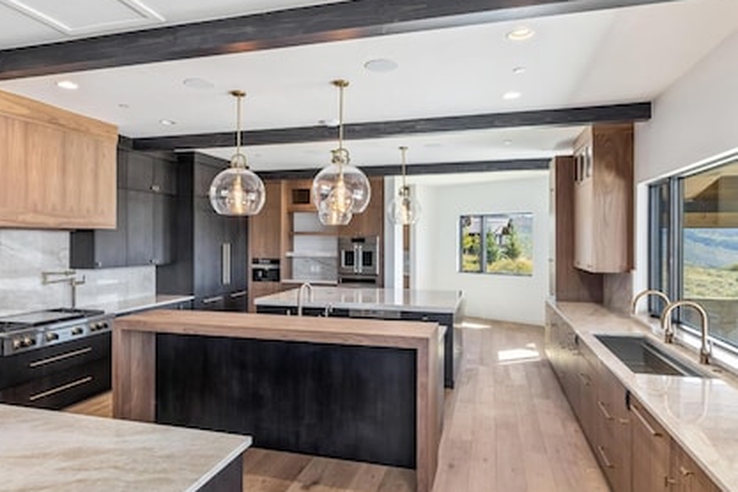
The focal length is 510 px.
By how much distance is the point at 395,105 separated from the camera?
432 centimetres

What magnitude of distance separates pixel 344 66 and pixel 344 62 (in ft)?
0.22

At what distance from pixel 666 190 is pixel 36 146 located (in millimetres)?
5368

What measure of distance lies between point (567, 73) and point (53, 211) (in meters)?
4.34

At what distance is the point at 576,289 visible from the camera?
5.90 meters

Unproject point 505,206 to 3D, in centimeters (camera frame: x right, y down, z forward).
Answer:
(251, -74, 959)

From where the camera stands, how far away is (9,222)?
3.99m

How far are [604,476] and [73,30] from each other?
13.5ft

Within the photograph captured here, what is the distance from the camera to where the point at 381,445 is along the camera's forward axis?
3.46m

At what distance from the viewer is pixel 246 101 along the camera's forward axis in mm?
4196

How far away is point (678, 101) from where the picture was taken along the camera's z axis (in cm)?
374

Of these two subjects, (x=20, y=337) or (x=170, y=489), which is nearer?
(x=170, y=489)

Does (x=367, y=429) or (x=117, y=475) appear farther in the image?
(x=367, y=429)

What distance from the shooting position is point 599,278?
5825mm

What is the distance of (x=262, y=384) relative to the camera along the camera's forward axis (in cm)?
366

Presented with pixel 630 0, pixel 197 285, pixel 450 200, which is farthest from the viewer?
pixel 450 200

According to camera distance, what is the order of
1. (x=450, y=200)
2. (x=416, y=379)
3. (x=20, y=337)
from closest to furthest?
(x=416, y=379) → (x=20, y=337) → (x=450, y=200)

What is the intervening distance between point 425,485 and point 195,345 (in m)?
1.90

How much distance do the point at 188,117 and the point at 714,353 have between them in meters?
4.54

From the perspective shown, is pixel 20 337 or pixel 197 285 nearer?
pixel 20 337

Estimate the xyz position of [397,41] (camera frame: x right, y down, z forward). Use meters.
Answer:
(0.16, -1.18, 2.93)

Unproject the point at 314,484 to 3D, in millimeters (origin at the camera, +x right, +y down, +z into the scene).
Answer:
(-354, 1504, 3208)

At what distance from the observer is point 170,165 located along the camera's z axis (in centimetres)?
646
